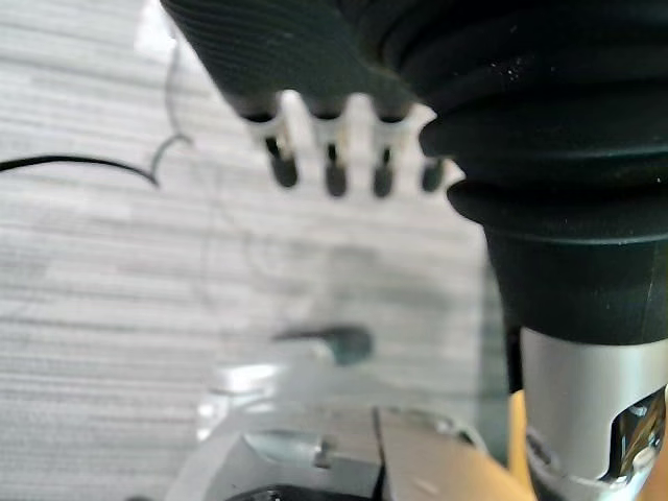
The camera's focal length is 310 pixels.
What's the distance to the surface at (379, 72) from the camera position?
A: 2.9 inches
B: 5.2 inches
A
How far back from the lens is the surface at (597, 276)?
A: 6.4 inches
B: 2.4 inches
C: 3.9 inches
B
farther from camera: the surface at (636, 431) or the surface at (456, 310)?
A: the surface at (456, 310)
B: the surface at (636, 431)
A
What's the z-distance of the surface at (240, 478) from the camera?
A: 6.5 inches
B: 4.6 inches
B
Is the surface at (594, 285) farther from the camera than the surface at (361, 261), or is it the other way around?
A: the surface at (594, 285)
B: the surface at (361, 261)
B
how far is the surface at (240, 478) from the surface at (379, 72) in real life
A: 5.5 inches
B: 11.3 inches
A
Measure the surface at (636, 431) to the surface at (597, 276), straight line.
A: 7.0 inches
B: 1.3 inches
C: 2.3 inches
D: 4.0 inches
B
